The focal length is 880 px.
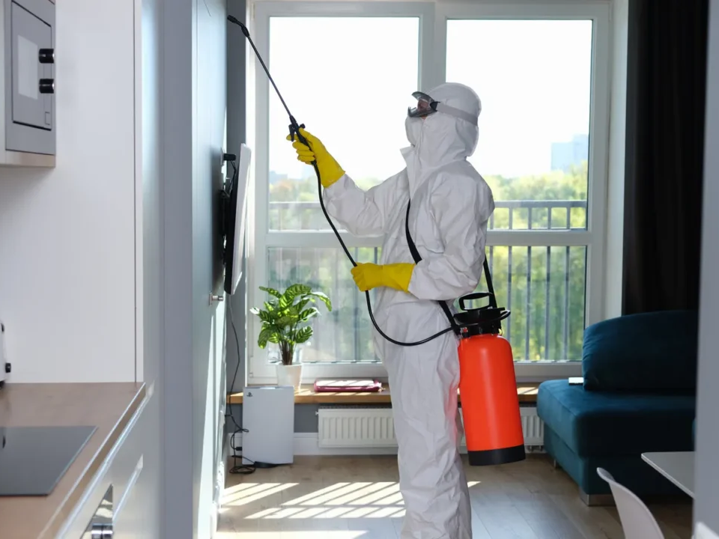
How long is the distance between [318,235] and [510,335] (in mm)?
1212

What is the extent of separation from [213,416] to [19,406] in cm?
149

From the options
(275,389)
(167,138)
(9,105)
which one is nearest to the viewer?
(9,105)

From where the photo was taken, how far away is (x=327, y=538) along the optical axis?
3558 millimetres

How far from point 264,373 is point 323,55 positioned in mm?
1774

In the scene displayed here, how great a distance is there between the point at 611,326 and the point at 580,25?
1704mm

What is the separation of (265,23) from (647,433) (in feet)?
9.25

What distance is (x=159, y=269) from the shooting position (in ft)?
7.43

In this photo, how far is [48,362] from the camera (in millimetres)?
1986

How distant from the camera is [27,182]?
1949 millimetres

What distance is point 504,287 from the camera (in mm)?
4937

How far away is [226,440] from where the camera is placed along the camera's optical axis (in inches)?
177

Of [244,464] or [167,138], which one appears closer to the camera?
[167,138]

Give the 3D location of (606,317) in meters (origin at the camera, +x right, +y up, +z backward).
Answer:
(1.37, -0.27, -4.94)

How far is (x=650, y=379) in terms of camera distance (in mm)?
4256

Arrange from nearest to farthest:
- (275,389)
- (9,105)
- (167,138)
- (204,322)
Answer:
1. (9,105)
2. (167,138)
3. (204,322)
4. (275,389)

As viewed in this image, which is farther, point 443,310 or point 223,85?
point 223,85

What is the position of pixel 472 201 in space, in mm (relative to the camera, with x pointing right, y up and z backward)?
(418, 255, -3282)

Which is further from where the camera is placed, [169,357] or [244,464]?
[244,464]

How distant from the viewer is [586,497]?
12.9 feet

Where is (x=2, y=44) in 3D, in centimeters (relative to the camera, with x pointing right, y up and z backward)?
(-62, 39, -151)

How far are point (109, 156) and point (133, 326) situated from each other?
39 cm

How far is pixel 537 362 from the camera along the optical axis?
4.96 metres
